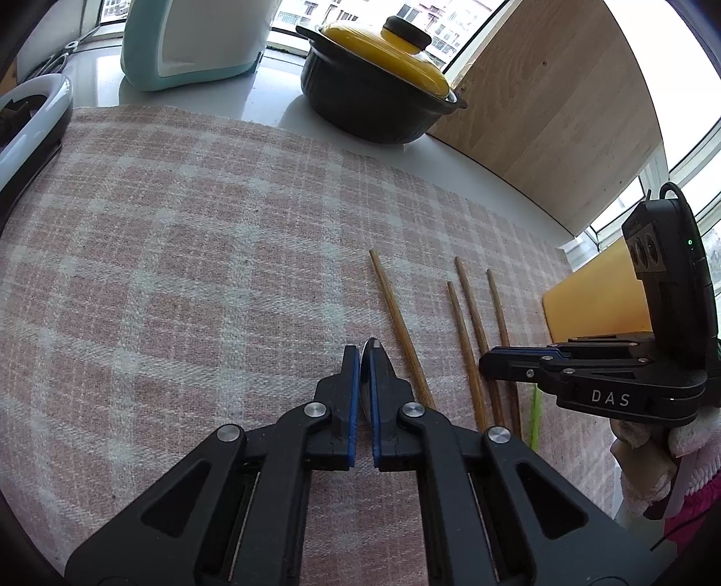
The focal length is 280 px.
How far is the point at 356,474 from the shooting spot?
0.350 feet

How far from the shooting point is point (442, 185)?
0.274 meters

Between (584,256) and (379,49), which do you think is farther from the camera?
(584,256)

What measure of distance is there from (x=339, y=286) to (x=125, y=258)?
116 mm

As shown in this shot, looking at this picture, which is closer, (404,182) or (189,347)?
(189,347)

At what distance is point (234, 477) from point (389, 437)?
0.045 metres

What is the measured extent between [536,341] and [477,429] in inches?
5.15

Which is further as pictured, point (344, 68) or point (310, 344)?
point (344, 68)

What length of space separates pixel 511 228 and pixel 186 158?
0.352 m

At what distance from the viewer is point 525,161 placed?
382 mm

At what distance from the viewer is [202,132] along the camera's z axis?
153 millimetres

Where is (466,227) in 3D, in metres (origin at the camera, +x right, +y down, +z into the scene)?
(0.101, -0.056, 0.251)

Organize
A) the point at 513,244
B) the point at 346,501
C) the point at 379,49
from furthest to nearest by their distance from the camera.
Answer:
the point at 513,244
the point at 379,49
the point at 346,501

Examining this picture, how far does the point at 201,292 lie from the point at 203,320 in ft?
0.045

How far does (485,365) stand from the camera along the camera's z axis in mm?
169

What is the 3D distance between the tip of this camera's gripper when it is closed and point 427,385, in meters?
0.045

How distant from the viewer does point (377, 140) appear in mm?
247

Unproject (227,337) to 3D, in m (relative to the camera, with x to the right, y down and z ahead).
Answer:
(-0.058, 0.023, 0.110)

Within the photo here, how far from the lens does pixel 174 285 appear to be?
10.7cm

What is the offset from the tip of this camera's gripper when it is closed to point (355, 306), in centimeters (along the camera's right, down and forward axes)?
(-0.3, -2.4, 1.9)

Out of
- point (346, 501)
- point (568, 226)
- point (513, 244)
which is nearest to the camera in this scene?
point (346, 501)

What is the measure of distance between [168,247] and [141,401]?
2.92 inches

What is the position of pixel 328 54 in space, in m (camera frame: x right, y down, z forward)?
(-0.027, -0.190, 0.168)

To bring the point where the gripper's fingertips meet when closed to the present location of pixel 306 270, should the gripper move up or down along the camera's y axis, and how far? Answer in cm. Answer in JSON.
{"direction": "up", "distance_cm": 4.3}

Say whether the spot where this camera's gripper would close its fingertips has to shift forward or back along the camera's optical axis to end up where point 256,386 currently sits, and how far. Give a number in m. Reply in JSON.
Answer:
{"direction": "back", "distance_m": 0.024}

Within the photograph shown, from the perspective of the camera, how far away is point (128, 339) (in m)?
0.086

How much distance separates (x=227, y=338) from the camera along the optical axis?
110 millimetres
